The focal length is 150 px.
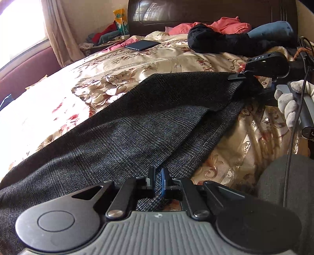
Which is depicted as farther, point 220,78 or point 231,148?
point 220,78

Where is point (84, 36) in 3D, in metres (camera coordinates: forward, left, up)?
(1.521, 1.046, 1.430)

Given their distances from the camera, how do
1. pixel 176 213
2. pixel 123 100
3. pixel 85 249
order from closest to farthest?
1. pixel 85 249
2. pixel 176 213
3. pixel 123 100

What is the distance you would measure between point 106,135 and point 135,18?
150.2 centimetres

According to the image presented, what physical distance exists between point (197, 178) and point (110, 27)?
2.02 metres

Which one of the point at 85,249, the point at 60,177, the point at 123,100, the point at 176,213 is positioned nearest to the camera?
the point at 85,249

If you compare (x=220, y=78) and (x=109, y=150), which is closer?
(x=109, y=150)

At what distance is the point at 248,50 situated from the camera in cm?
45.8

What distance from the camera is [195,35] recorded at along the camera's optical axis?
0.48 meters

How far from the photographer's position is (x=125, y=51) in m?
0.76

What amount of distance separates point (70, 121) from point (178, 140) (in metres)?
0.24

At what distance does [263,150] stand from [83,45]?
215.0 cm

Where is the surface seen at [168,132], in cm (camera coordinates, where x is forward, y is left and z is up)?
(22.0, -1.6, 0.6)

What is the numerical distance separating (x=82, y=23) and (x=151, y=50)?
1664 mm

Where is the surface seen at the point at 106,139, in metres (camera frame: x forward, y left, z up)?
(0.230, 0.083, -0.006)

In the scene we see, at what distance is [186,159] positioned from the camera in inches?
7.35

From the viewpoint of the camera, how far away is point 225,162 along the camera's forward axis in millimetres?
180

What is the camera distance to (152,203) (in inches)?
5.64

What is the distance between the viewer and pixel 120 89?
1.207 ft

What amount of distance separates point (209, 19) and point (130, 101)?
98.7 centimetres

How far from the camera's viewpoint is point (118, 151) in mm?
211

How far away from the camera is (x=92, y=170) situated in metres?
0.20

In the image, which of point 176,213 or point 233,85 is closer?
point 176,213
